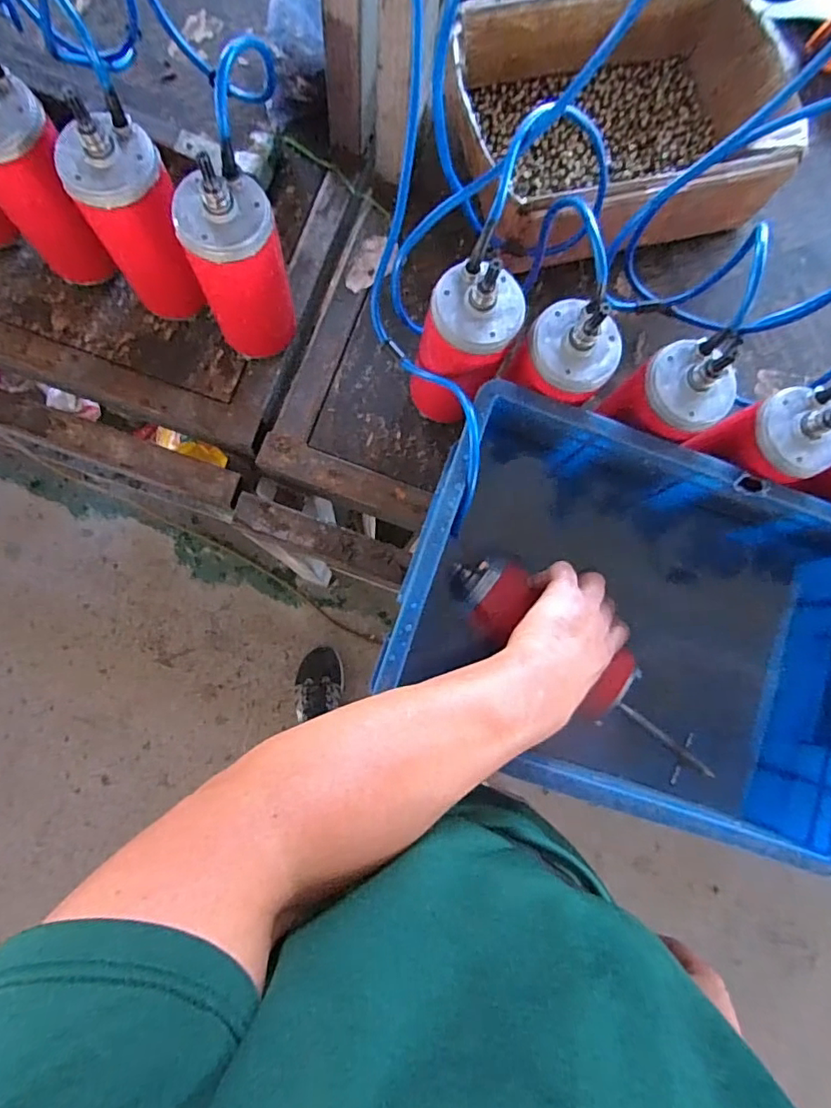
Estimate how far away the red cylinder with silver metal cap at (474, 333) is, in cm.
50.8
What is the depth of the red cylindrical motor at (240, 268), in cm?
50.9
